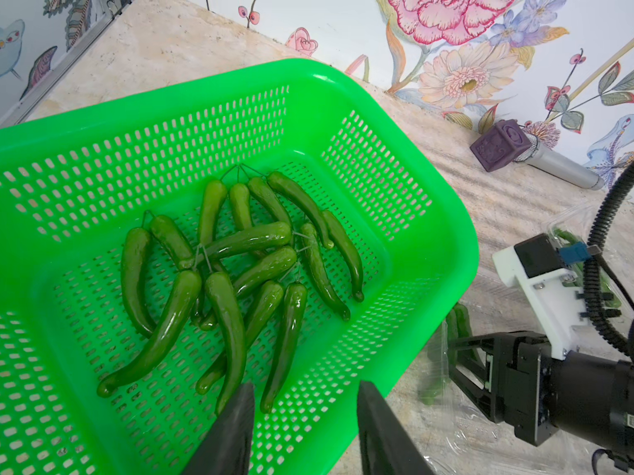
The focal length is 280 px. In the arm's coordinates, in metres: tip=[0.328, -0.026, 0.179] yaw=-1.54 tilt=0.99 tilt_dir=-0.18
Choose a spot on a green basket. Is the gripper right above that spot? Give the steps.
Green basket: at (34, 195)
Spot straight below the gripper: (247, 399)
Gap right in the picture ≈ -0.165 m
Gap up in the picture ≈ 0.117 m
Picture right, in the arm's axes = (cos(yaw), sin(yaw)) = (cos(-1.54), sin(-1.54)) = (0.031, -1.000)
Picture up, in the arm's axes = (-sin(yaw), cos(yaw)) = (1.000, 0.031)
Move = gap right × picture right + gap up × picture up = -0.165 × (0.031, -1.000) + 0.117 × (1.000, 0.031) = (0.112, 0.169) m
New position = tip + move = (0.328, -0.026) + (0.112, 0.169) = (0.440, 0.143) m
Length of the move = √(0.112² + 0.169²) = 0.203 m
Lined up (within 0.02 m)? 0.203 ≥ 0.02, so no
